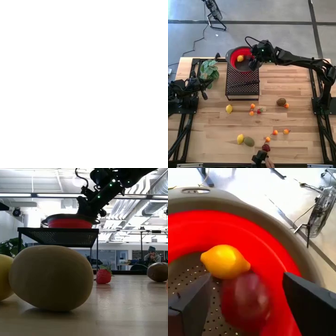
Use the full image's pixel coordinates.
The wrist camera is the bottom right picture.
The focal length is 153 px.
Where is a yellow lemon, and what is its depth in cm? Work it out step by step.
Position in the image: (224, 262)
Endpoints: (215, 245), (234, 278)
Apparent span = √((234 - 215)² + (278 - 245)²) = 38 px
Actual span ≈ 4.4 cm
Distance from the camera = focal length · actual span / apparent span = 153 · 4.4 / 38 = 17.7 cm
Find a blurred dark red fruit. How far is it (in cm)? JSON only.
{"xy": [246, 296], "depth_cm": 16.4}
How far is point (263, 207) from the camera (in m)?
2.043
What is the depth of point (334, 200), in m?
1.517
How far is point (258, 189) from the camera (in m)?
2.325
